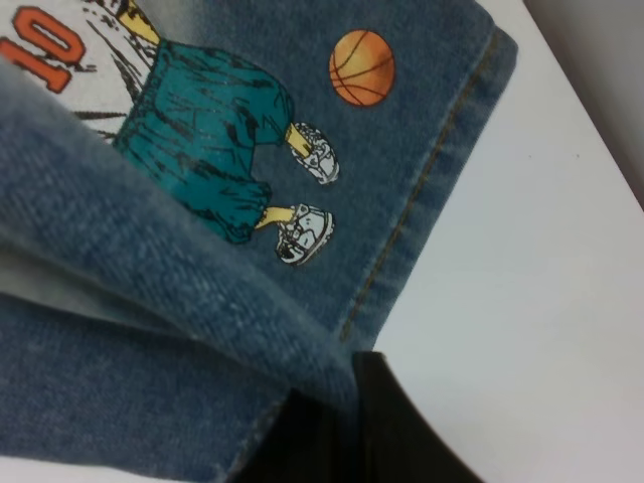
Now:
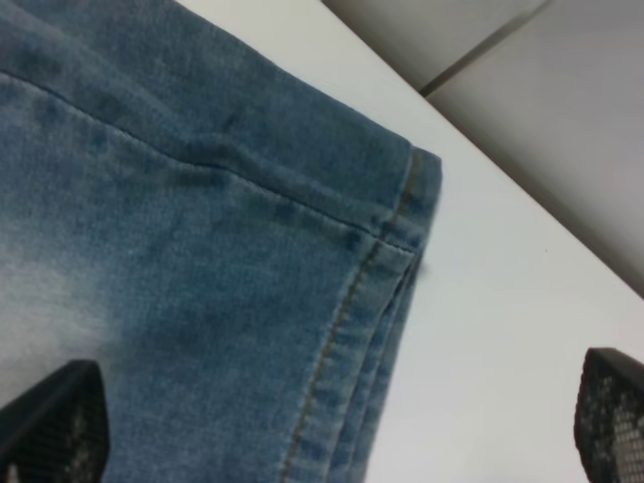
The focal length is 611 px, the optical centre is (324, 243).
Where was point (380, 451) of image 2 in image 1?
[387, 331]
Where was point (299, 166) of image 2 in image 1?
[371, 19]
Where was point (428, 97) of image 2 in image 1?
out of view
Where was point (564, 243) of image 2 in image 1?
[608, 165]
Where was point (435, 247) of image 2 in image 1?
[486, 141]
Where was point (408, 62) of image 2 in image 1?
out of view
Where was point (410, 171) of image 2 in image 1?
[483, 53]
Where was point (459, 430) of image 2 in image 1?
[464, 326]
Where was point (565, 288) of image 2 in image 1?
[597, 211]
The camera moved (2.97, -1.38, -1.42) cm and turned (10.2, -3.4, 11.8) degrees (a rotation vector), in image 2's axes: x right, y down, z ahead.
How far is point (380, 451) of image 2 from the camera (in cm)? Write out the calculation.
In image 1: (387, 331)
Lens distortion: small
Corrected for the turn = (387, 331) rotated by (-10.2, 3.4, -11.8) degrees = (456, 427)
Shift in x = 456 - 380 = 76 px
Pixels from centre = 456 - 324 = 132 px
Depth = (focal length × move right - pixels from centre × move ahead) / shift = (611 × 2.97 - 132 × (-1.42)) / 76 = (1814.67 - (-187.44)) / 76 = 2002.11 / 76 = 26.3 cm
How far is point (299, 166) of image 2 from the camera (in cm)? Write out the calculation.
In image 1: (371, 19)
Lens distortion: small
Corrected for the turn = (371, 19) rotated by (-10.2, 3.4, -11.8) degrees = (370, 126)
Shift in x = 370 - 299 = 71 px
Pixels from centre = 370 - 324 = 46 px
Depth = (focal length × move right - pixels from centre × move ahead) / shift = (611 × 2.97 - 46 × (-1.42)) / 71 = (1814.67 - (-65.32)) / 71 = 1879.99 / 71 = 26.5 cm
